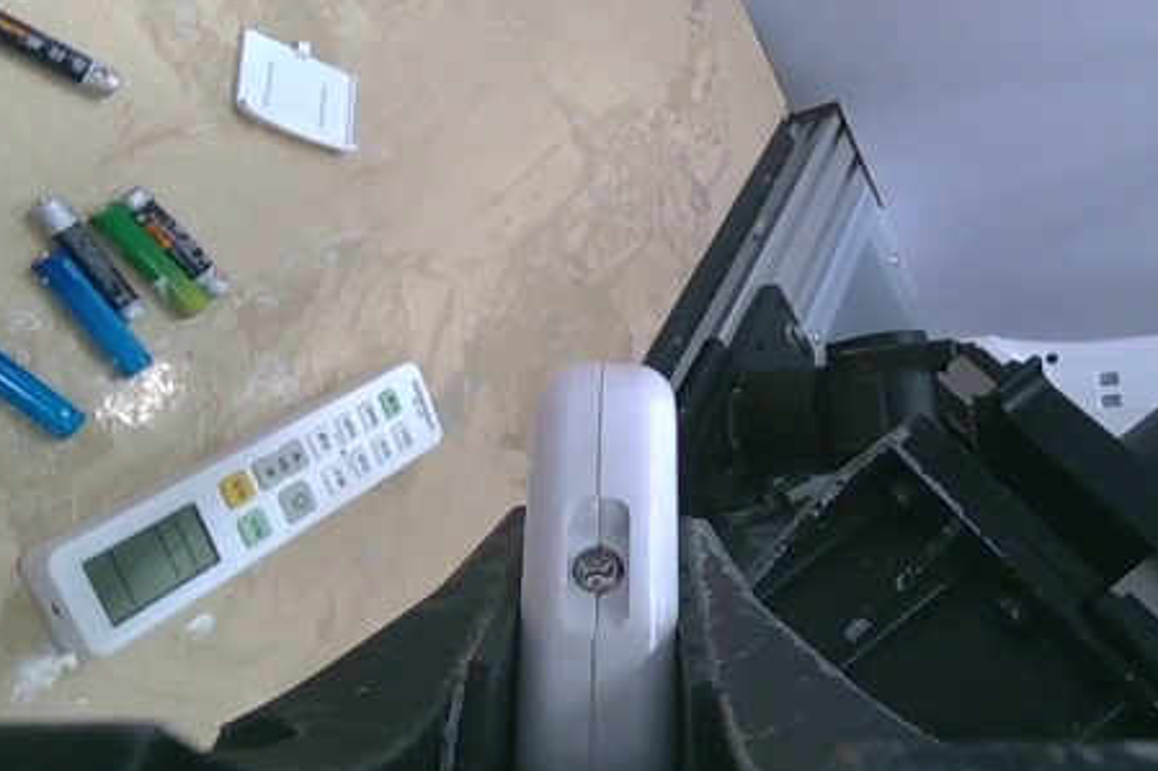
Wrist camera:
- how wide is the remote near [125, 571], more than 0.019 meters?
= Yep
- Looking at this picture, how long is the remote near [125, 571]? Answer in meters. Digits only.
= 0.146
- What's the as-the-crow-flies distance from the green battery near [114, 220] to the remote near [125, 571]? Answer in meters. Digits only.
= 0.107
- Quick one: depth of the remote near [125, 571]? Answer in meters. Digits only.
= 0.291
